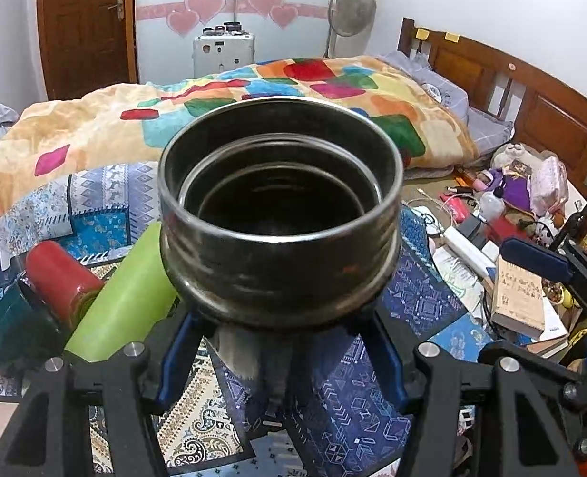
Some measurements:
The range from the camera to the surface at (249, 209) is 126 mm.
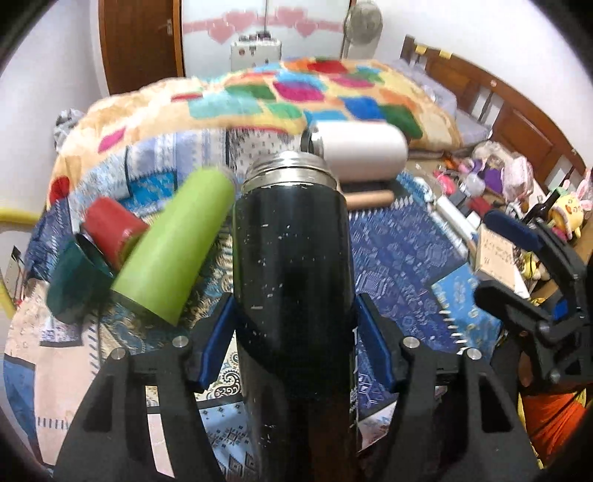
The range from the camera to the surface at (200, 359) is 66 mm.
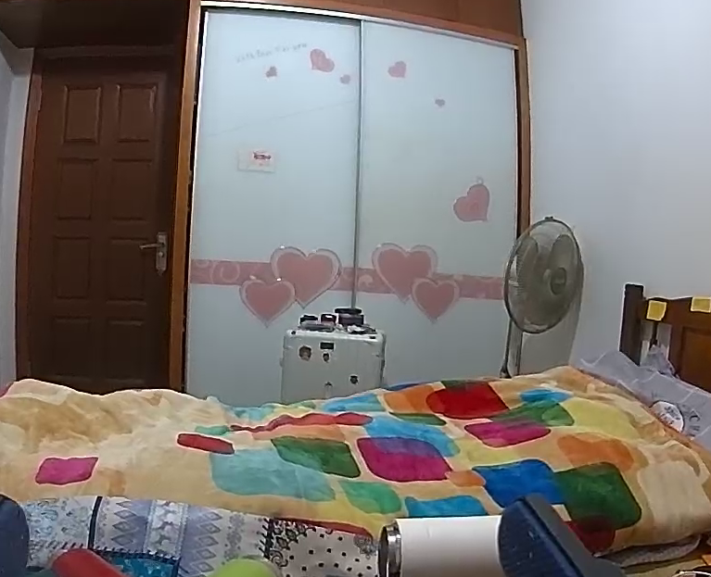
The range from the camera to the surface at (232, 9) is 2263 mm.
